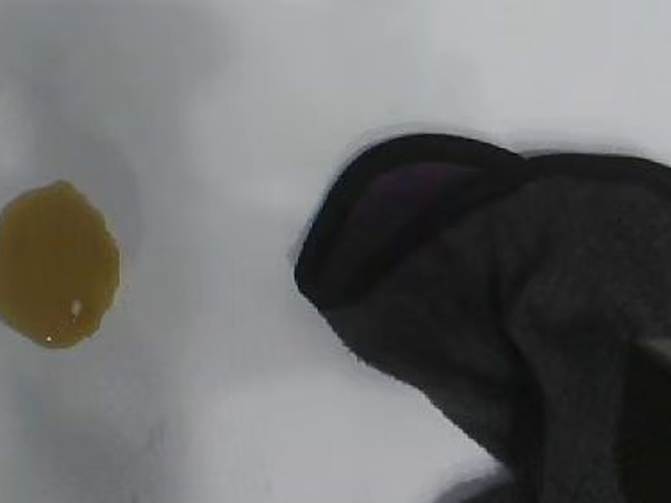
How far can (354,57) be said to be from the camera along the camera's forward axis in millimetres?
282

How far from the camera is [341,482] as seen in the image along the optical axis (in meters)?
0.280

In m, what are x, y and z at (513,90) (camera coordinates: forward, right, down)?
(0.270, 0.052, -0.048)

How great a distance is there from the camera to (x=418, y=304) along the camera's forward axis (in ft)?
0.871

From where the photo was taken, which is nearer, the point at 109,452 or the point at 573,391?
the point at 573,391

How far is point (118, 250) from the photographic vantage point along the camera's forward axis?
0.299 meters

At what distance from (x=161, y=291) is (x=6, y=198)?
66 millimetres

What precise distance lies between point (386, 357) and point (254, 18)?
11.6 centimetres

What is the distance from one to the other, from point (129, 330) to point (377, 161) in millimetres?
99

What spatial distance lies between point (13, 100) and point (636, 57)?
7.96 inches

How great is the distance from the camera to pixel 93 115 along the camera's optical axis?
30.2cm

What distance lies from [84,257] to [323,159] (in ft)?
0.280

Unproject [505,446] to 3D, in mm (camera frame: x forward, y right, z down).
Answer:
(263, 47, 54)

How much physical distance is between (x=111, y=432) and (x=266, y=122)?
0.367 feet

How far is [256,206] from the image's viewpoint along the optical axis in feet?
0.946

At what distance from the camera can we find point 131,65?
0.984 ft

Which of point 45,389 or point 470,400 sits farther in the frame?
point 45,389

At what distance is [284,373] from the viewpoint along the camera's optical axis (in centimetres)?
28.5

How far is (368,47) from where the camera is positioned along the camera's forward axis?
281 millimetres

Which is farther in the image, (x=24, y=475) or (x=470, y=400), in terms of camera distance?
(x=24, y=475)

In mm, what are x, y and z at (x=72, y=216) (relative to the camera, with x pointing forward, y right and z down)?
(298, -87, -11)
